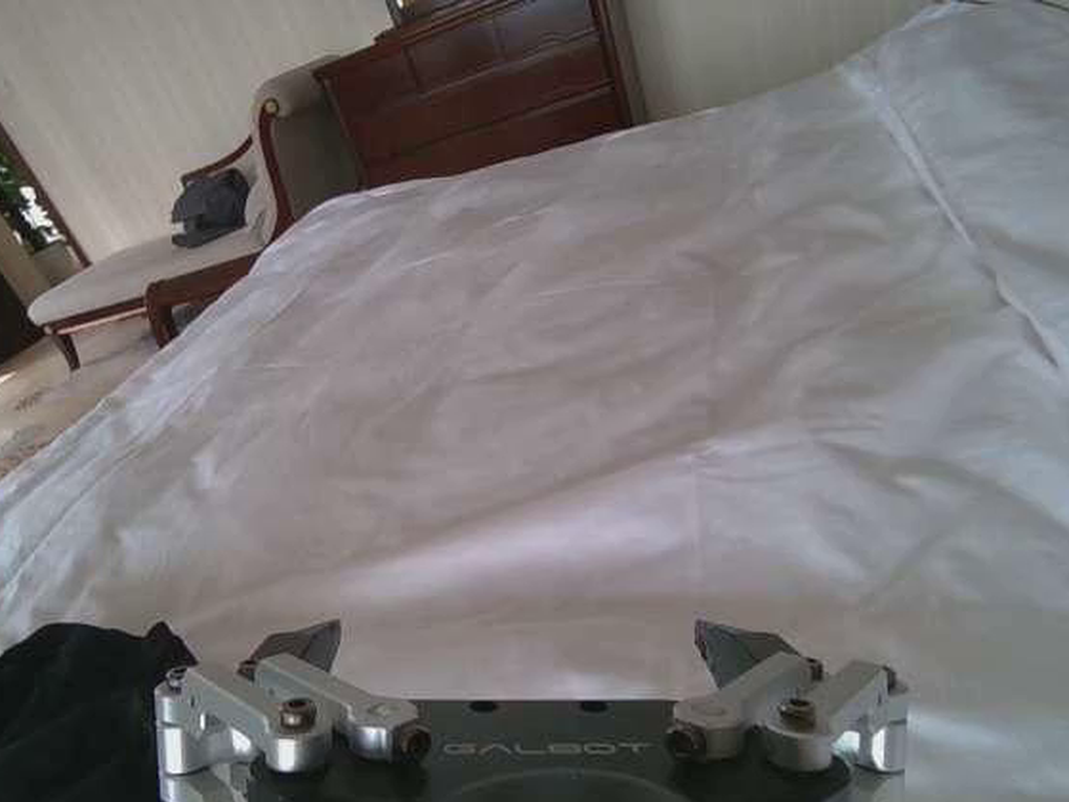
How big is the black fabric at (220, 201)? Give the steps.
True span ≈ 35.7 cm
Edge pixels: (176, 221), (246, 191)
Span in pixels = √((246 - 176)² + (221 - 191)²) = 76 px
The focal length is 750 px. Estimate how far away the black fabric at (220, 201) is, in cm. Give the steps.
Depth = focal length · true span / span in pixels = 750 · 35.7 / 76 = 352.3 cm
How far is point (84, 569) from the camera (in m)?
0.689
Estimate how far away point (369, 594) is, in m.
0.518
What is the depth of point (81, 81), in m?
3.725
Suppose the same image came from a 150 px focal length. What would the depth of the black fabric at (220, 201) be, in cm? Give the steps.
Depth = focal length · true span / span in pixels = 150 · 35.7 / 76 = 70.5 cm
